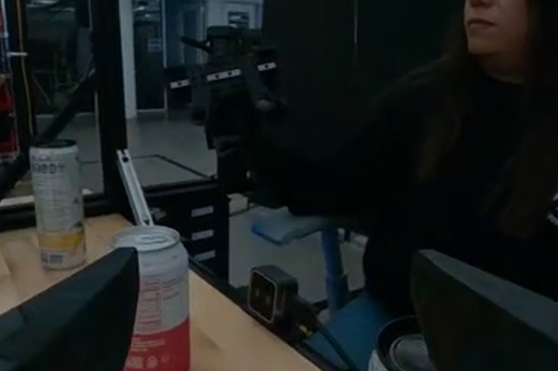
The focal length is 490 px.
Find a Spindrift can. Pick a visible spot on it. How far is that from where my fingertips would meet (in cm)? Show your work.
Where the fingertips would meet: at (288, 277), depth ≈ 11.0 cm
Spindrift can: at (53, 157), depth ≈ 56.9 cm
Forward = object depth - fingertip depth = 56.9 - 11.0 = 45.9 cm
Right of the fingertips ≈ -23.1 cm
Down from the fingertips ≈ -5.9 cm
Distance = √(forward² + right² + down²) = √(45.9² + (-23.1)² + (-5.9)²) = 51.7 cm
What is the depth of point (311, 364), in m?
0.431
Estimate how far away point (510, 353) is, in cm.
7.6
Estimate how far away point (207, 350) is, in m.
0.447
